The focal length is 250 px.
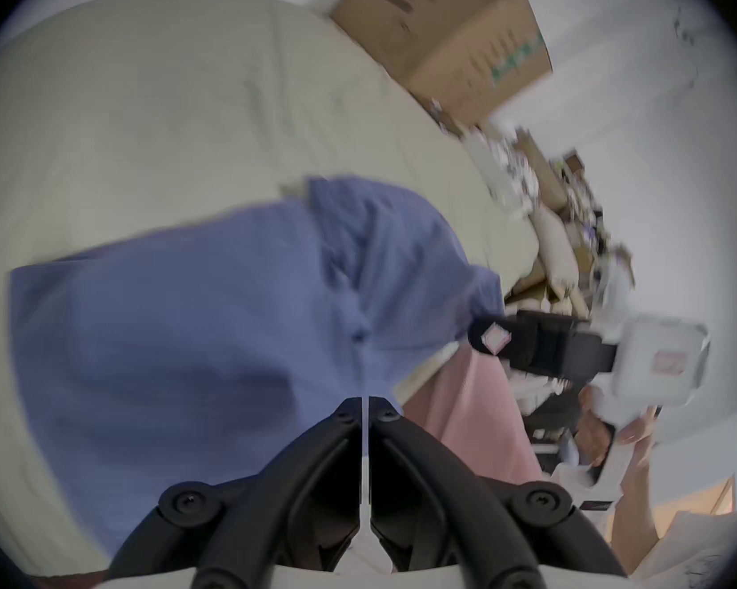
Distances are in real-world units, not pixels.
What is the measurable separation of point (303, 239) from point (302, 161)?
0.332ft

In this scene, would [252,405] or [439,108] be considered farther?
[439,108]

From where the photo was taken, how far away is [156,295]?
0.386 ft

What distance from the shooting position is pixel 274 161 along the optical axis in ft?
0.672

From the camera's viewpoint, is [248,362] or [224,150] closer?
[248,362]

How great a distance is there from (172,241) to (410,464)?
17.9 cm

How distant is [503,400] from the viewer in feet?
0.836

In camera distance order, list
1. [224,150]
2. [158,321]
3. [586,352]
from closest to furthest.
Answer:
[158,321], [586,352], [224,150]

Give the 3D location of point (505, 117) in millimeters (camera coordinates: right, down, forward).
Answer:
(1246, -1614, 1709)

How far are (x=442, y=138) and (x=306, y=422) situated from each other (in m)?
0.659

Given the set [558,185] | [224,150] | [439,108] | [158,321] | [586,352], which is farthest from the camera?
[558,185]

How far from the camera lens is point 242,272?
0.154m

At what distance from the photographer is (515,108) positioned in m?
1.609

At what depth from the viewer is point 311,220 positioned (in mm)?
203

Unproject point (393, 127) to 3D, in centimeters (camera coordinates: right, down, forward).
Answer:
(4.5, -29.6, 38.6)

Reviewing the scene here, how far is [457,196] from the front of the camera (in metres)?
0.439

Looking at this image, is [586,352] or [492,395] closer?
[586,352]

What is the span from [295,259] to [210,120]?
17.2cm

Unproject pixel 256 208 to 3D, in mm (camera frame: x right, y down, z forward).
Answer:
(-86, -66, 175)

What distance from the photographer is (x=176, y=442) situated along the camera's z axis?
0.104 meters

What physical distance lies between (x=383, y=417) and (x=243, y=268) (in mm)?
130

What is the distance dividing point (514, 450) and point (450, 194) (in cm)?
40.7

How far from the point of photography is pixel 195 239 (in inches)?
5.60
